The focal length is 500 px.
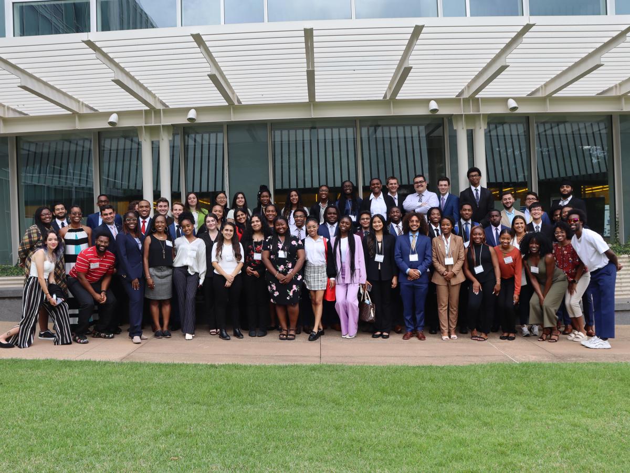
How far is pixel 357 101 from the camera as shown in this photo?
9922mm

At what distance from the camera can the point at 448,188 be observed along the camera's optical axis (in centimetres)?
834

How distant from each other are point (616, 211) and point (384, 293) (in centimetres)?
752

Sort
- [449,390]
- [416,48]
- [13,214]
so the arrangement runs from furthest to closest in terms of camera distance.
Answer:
[13,214], [416,48], [449,390]

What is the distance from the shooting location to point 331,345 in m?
6.73

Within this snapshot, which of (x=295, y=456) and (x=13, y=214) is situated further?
(x=13, y=214)

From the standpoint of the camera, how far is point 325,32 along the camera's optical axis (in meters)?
7.43

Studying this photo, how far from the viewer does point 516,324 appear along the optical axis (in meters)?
7.79

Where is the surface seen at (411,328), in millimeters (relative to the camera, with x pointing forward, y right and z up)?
(7242, 1396, -1332)

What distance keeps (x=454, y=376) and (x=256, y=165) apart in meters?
7.78

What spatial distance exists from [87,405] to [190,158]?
823 cm

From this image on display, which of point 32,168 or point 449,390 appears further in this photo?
point 32,168

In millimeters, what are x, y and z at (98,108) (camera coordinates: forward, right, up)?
(10398, -4482, 2640)

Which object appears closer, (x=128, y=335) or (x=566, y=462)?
(x=566, y=462)

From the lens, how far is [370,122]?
1160 cm

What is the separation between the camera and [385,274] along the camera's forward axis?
282 inches

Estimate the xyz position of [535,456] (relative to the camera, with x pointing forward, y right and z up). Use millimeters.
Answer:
(3273, 1435, -1433)

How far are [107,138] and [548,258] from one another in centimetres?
991

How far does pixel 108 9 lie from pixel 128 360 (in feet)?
23.3

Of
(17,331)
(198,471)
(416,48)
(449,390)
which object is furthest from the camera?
(416,48)

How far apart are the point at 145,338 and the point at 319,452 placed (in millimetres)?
4484

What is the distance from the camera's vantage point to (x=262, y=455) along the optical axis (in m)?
3.30

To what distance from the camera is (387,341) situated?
7004 millimetres
